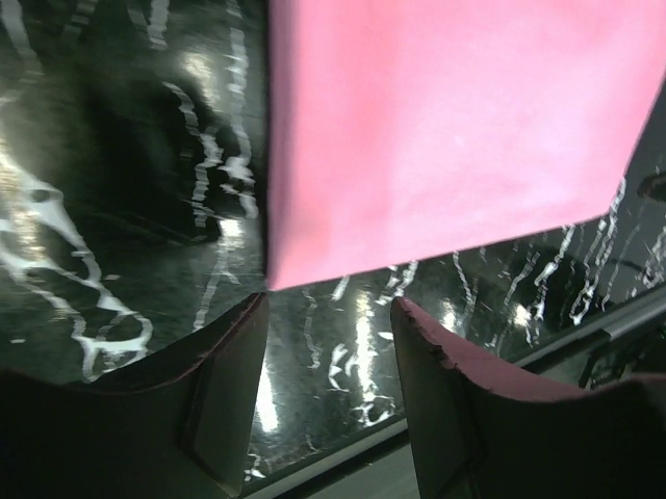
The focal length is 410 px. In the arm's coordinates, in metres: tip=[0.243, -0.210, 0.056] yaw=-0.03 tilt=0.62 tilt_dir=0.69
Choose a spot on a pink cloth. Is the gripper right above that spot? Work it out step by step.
Pink cloth: at (440, 127)
Where the gripper would land: (290, 263)
Offset right in the picture ≈ 0.068 m
Offset up in the picture ≈ 0.055 m
Picture right, in the arm's axes = (cos(yaw), sin(yaw)) = (cos(-0.03), sin(-0.03)) = (1.000, -0.030)
Picture up, in the arm's axes = (-sin(yaw), cos(yaw)) = (0.030, 1.000)
Move = offset right × picture right + offset up × picture up = 0.068 × (1.000, -0.030) + 0.055 × (0.030, 1.000) = (0.070, 0.053) m
Goal = tip + move = (0.243, -0.210) + (0.070, 0.053) = (0.313, -0.157) m
Distance to move = √(0.070² + 0.053²) = 0.088 m
Lined up (within 0.02 m)? 0.088 ≥ 0.02, so no
